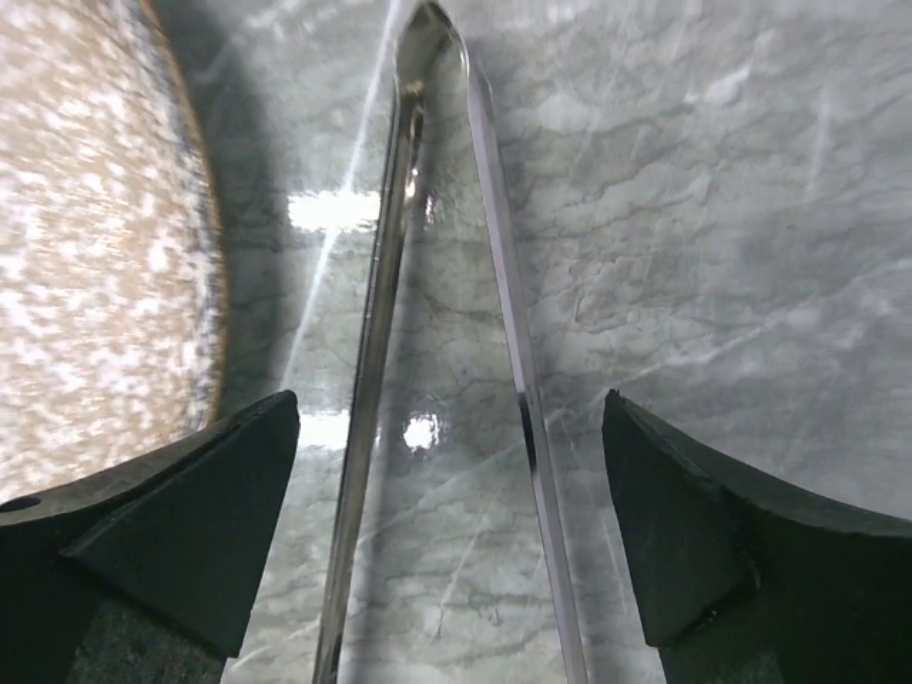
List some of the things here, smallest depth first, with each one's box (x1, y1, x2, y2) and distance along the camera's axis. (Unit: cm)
metal tongs: [312, 1, 587, 684], 15.5 cm
brown speckled plate: [0, 0, 225, 503], 17.2 cm

